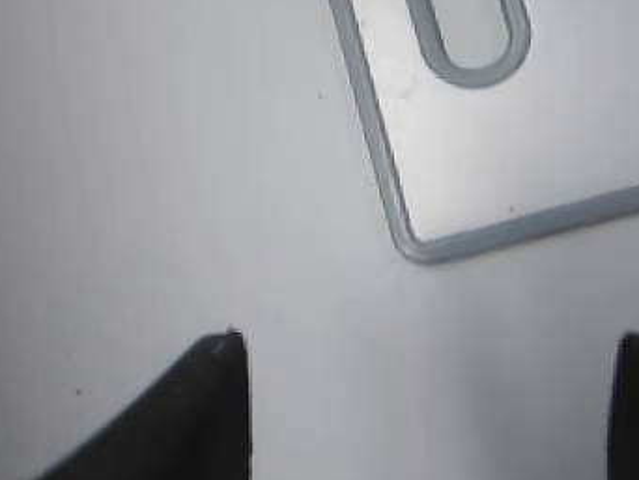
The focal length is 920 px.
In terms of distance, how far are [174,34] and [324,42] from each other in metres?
0.05

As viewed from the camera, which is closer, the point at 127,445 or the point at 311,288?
the point at 127,445

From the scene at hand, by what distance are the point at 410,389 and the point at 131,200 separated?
0.387 ft

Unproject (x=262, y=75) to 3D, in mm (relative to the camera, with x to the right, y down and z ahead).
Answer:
(-20, -58, 326)

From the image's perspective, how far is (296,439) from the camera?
0.33 metres

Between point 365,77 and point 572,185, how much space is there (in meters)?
0.08

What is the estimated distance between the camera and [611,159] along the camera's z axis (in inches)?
11.83

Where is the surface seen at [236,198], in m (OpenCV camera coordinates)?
(-0.029, -0.015, 0.328)

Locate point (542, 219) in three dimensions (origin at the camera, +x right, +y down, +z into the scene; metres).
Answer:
(0.075, -0.007, 0.304)

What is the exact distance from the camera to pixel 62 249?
0.34 metres

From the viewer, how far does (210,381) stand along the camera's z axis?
0.10m

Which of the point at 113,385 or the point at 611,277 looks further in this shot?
the point at 113,385

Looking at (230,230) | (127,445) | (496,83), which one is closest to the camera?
(127,445)

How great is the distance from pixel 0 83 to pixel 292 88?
106 mm

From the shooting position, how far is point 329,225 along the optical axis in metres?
0.32

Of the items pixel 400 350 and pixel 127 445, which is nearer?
pixel 127 445

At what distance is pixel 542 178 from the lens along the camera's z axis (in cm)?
30.4

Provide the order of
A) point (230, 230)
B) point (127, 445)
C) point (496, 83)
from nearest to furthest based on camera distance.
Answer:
1. point (127, 445)
2. point (496, 83)
3. point (230, 230)

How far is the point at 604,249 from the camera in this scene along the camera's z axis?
307 millimetres

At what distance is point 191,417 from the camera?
0.10 meters

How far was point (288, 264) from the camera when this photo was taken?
1.065 feet

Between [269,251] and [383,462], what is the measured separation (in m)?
0.08

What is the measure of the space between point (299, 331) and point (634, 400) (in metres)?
0.22
